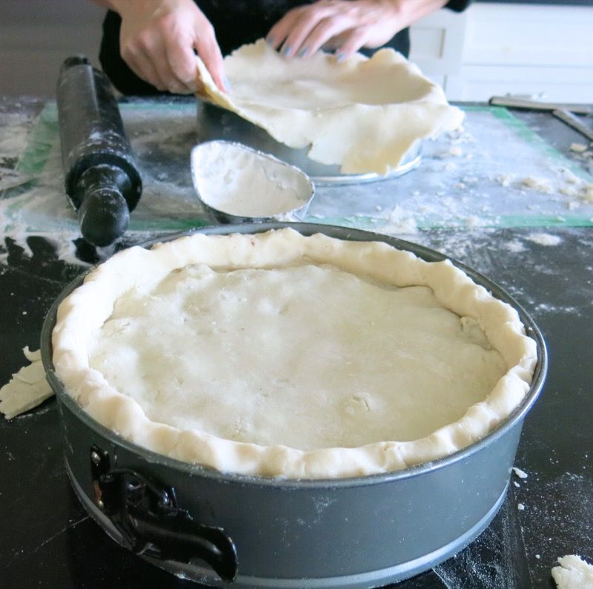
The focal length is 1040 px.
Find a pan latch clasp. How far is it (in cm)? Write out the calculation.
Pixel: (157, 519)
Edges: (90, 467), (236, 574)
Size in the image = √((236 - 90)² + (574 - 467)²) = 181 px
Actual size ≈ 7.2 cm
Depth = focal length · actual size / size in the image = 1040 · 7.2 / 181 = 41.4 cm
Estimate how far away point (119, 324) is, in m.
0.52
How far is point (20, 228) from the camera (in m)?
0.72
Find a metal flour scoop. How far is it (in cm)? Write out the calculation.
Pixel: (247, 184)
Edges: (191, 166), (310, 202)
Size in the image = √((310 - 191)² + (202 - 166)²) = 124 px
Actual size ≈ 8.6 cm
Depth = focal length · actual size / size in the image = 1040 · 8.6 / 124 = 72.1 cm
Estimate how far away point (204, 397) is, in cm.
48.3
